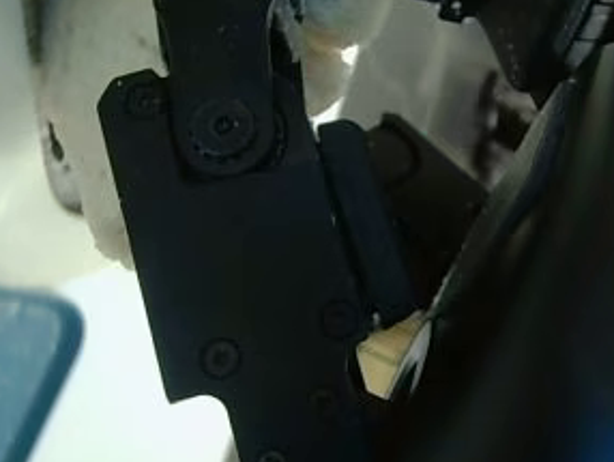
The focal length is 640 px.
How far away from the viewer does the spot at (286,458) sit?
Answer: 7.3 cm
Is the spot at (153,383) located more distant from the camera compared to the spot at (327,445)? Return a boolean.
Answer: true
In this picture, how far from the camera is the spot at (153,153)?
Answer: 7.8 cm
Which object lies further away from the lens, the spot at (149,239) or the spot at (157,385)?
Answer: the spot at (157,385)
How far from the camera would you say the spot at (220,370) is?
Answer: 7.5 cm
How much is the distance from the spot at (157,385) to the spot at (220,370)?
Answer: 46.1 cm
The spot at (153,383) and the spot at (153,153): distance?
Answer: 45.6 cm
